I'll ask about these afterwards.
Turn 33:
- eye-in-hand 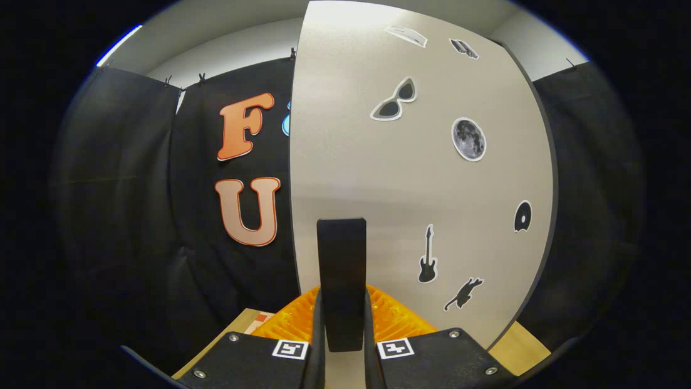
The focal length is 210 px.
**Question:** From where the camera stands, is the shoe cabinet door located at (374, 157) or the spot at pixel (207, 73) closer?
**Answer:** The shoe cabinet door located at (374, 157) is the nearer one.

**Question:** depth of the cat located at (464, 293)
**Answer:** It's about 0.183 m away.

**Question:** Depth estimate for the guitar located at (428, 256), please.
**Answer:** About 0.180 m from the camera.

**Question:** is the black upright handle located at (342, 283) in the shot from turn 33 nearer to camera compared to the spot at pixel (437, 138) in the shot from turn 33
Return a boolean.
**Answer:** true

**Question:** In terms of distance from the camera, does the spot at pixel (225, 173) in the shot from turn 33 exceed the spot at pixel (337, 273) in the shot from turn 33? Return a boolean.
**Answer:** true

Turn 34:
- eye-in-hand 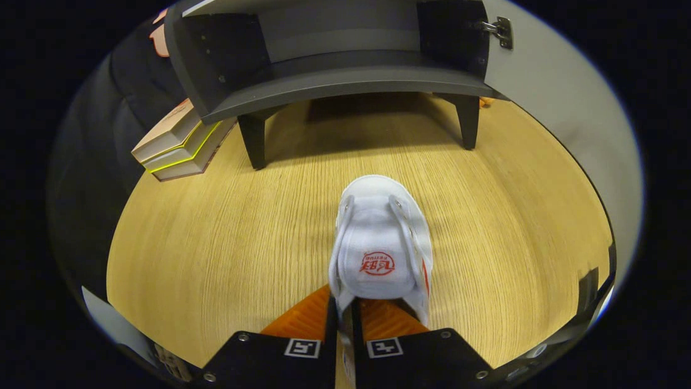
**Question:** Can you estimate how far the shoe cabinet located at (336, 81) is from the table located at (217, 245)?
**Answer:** It's about 0.240 m.

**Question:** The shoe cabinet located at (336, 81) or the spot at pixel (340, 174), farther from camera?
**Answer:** The spot at pixel (340, 174) is further away.

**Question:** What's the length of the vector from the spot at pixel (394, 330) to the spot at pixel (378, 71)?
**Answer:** Around 0.260 m, point to point.

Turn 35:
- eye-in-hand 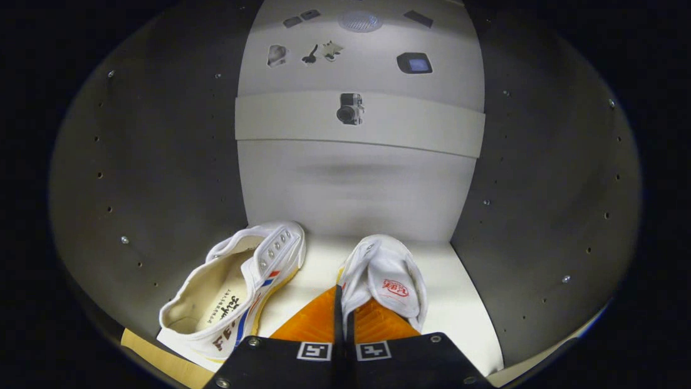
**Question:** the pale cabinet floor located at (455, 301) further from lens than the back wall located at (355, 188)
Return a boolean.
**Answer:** false

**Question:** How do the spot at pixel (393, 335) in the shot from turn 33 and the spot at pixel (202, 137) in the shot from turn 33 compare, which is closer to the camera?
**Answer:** The spot at pixel (393, 335) in the shot from turn 33 is the nearer one.

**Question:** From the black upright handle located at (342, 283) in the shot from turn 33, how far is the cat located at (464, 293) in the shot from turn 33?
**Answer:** Estimated: 0.168 m.

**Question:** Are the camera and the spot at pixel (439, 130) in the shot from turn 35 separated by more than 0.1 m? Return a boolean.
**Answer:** true

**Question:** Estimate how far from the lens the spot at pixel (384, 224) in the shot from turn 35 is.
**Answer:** Approximately 0.284 m.

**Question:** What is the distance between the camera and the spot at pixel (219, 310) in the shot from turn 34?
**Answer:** 0.146 m.

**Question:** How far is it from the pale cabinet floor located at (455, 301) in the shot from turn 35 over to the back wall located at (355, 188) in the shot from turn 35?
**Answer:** The distance is about 0.202 m.

